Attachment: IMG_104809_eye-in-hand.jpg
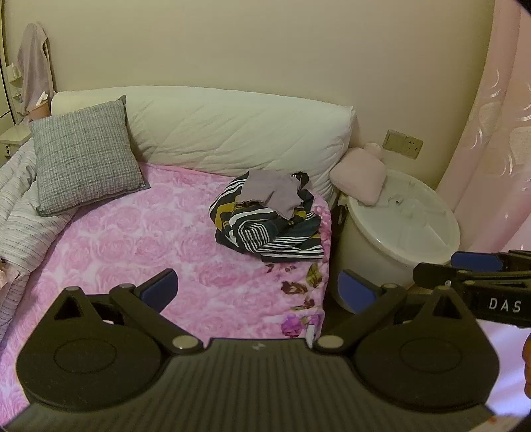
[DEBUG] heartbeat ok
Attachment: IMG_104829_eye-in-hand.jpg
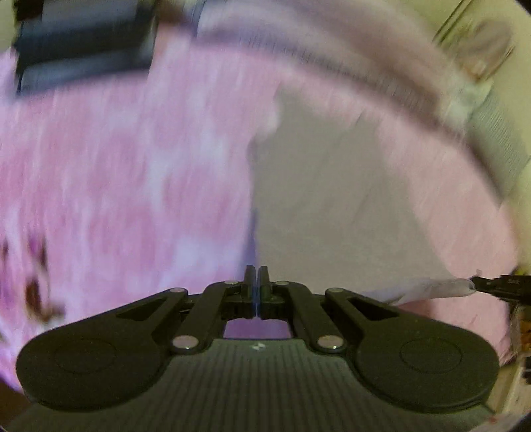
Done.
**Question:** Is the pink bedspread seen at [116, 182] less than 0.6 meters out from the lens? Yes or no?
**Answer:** Yes

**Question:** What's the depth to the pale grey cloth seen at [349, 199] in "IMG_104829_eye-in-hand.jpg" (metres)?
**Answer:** 0.417 meters

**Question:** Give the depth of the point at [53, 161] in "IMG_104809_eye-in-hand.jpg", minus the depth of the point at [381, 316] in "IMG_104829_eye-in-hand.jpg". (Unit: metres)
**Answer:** 0.526 meters

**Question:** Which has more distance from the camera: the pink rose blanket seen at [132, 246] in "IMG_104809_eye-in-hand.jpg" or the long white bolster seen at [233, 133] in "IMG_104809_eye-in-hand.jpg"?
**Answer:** The long white bolster

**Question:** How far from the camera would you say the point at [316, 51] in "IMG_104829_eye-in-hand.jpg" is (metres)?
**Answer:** 0.534 meters

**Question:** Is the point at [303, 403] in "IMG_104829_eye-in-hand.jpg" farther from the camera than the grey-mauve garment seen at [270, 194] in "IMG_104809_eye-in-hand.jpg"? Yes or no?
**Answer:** No

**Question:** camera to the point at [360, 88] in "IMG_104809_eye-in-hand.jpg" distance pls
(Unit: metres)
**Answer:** 0.743 meters

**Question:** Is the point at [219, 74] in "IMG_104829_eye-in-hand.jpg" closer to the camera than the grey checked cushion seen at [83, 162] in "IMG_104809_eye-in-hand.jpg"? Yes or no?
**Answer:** Yes

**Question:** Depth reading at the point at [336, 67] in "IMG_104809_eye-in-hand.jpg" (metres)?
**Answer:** 0.718 meters

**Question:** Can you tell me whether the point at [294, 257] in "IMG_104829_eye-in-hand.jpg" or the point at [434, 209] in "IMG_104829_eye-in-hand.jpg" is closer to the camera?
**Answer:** The point at [294, 257] in "IMG_104829_eye-in-hand.jpg"

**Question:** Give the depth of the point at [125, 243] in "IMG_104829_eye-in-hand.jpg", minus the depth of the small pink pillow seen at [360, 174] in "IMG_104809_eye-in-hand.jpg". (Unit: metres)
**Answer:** -0.483 meters

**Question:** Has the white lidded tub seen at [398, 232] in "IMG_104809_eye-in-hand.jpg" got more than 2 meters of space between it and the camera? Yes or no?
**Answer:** No

